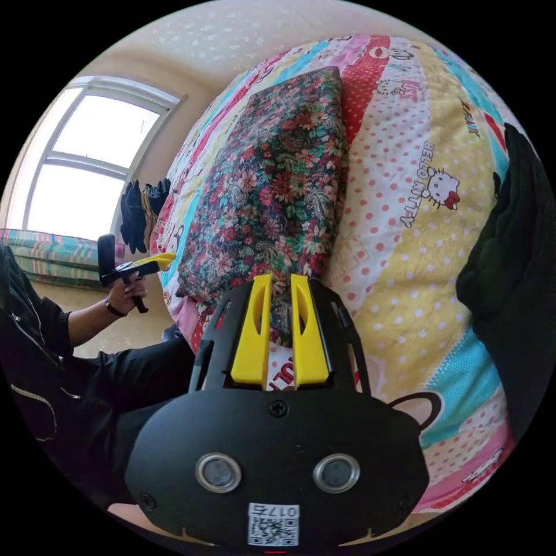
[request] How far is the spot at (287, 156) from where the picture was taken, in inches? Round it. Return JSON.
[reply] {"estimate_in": 7}
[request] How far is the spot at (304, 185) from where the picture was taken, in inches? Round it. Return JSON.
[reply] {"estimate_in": 7}
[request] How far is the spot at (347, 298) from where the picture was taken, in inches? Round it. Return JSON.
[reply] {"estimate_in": 6}
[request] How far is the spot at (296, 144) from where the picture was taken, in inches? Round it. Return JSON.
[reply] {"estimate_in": 6}
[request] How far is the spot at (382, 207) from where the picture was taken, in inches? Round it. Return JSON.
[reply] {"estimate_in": 5}
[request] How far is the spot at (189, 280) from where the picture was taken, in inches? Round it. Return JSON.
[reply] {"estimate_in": 10}
